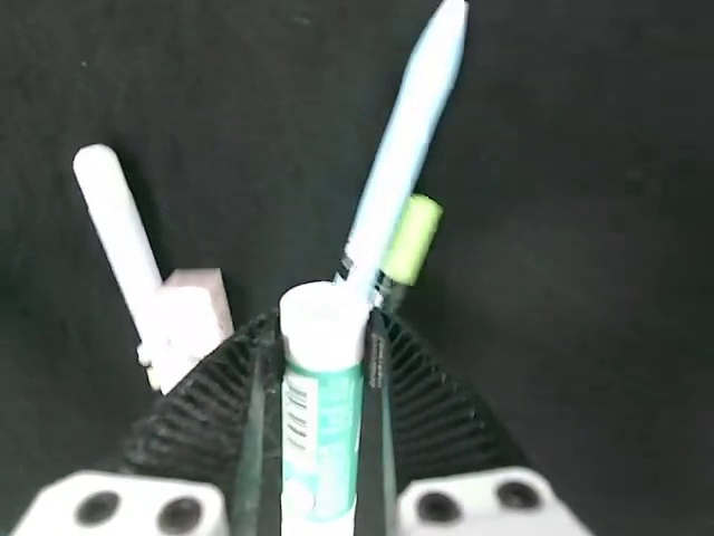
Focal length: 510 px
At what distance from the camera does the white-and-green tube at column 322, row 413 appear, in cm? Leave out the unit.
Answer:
13.0
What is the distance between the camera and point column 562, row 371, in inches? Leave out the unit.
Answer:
7.0
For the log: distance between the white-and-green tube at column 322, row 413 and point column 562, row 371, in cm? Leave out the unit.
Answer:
9.4
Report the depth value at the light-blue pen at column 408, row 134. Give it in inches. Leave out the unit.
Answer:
5.3
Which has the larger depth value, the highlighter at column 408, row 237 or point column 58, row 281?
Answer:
point column 58, row 281
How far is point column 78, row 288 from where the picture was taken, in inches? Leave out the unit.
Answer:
6.9
